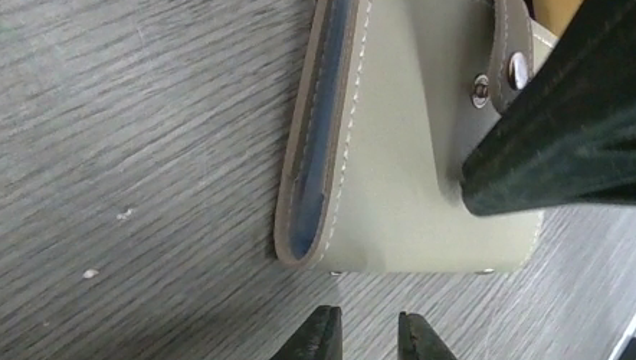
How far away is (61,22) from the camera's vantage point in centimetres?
10.7

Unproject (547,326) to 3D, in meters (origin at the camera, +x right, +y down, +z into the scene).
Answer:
(0.106, 0.067, 0.272)

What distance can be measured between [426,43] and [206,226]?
6.7 cm

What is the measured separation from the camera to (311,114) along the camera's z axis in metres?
0.143

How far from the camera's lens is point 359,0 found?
137mm

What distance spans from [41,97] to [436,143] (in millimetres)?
91

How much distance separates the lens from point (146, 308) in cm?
12.3

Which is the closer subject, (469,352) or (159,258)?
(159,258)

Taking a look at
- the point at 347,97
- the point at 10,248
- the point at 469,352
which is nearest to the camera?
the point at 10,248

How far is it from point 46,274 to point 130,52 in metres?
0.041

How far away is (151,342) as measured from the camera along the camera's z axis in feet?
0.409

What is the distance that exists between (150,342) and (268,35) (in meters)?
0.068

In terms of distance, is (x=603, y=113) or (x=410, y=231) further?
(x=410, y=231)

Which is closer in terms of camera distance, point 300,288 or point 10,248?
point 10,248

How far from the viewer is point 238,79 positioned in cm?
13.4

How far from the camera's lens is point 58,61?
107 mm

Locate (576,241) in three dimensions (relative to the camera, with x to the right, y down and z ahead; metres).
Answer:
(0.123, 0.029, 0.284)

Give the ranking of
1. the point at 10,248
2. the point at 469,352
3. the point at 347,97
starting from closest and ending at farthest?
the point at 10,248
the point at 347,97
the point at 469,352

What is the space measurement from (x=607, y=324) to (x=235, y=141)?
29.2 centimetres

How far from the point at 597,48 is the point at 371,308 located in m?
0.092

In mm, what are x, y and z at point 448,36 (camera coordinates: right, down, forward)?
(33, -35, 156)

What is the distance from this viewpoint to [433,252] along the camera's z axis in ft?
0.536

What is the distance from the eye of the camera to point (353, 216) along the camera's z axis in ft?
0.457
